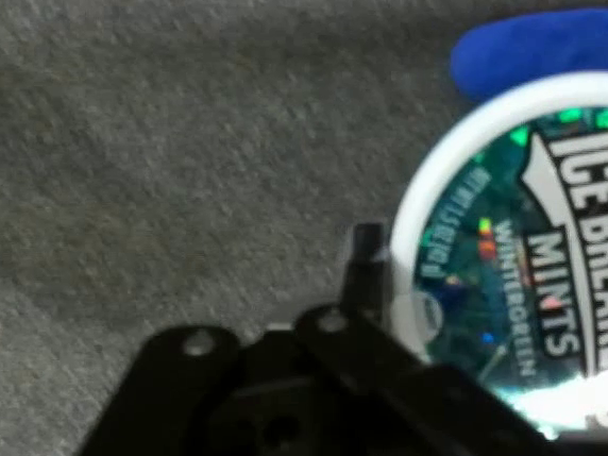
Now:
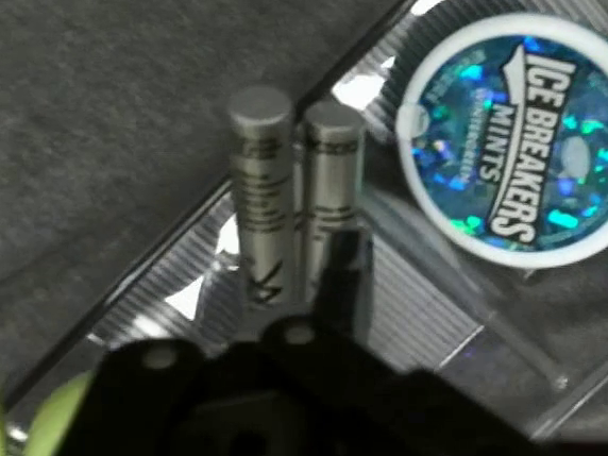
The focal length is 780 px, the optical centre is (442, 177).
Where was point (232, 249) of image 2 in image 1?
out of view
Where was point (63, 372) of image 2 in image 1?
out of view
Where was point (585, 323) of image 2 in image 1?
out of view
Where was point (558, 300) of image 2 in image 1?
out of view
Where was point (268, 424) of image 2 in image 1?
on the gripper
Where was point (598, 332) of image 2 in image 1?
out of view
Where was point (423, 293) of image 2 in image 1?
out of view
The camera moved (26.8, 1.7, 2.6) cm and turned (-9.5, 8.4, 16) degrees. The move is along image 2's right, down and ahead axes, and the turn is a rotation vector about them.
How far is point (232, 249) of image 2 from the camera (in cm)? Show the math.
Match in image 1: out of view, so can't triangulate
Estimated depth ≈ 25.5 cm
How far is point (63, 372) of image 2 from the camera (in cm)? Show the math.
Match in image 1: out of view, so can't triangulate
Estimated depth ≈ 25.7 cm
